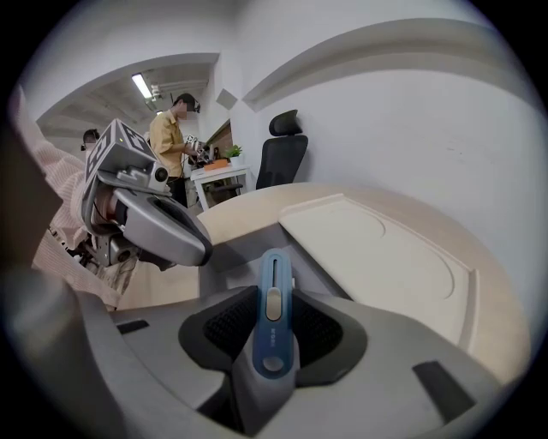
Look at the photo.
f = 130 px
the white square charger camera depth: not found
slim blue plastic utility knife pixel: column 273, row 273
